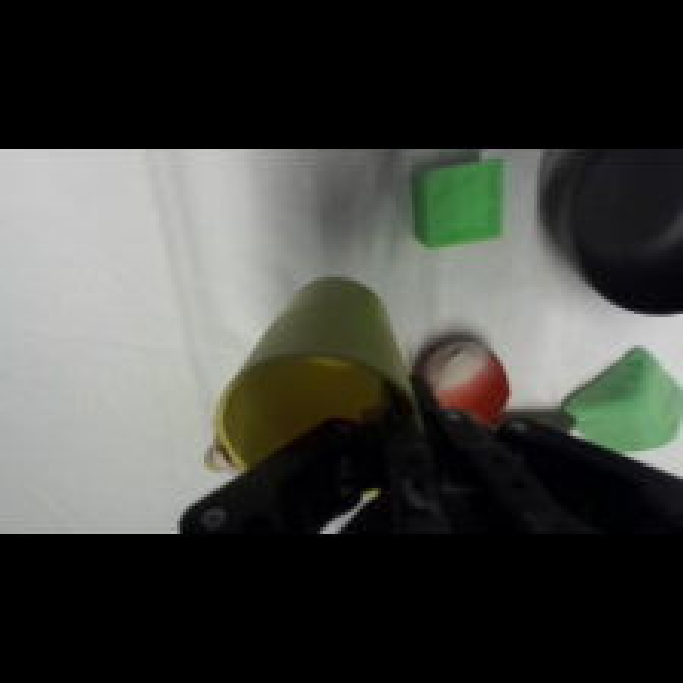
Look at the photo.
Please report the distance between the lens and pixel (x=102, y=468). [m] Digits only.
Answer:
0.418
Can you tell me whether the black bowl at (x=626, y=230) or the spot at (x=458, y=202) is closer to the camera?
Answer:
spot at (x=458, y=202)
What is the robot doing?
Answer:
The gripper seems to be grasping or moving a yellow cup.
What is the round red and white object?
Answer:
A small ball
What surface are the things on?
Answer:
A white cloth
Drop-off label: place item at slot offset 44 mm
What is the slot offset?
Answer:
The slot offset is 44 mm.
